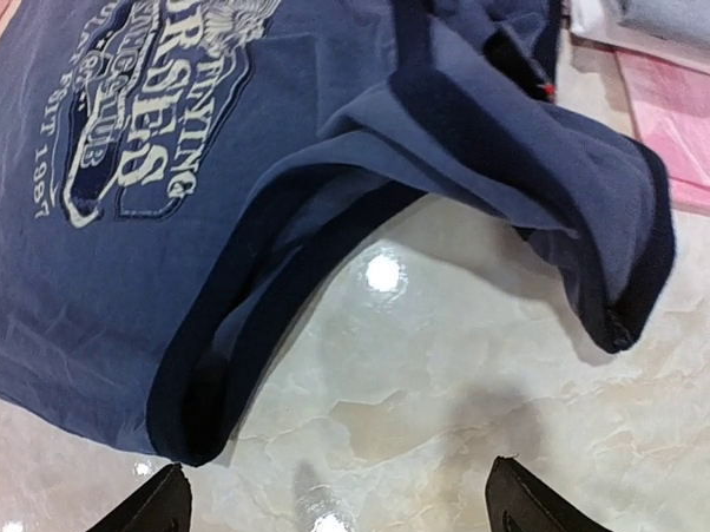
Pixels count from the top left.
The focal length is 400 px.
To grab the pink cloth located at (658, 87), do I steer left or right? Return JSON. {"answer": "right"}
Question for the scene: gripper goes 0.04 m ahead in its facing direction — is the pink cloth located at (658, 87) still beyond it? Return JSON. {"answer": true}
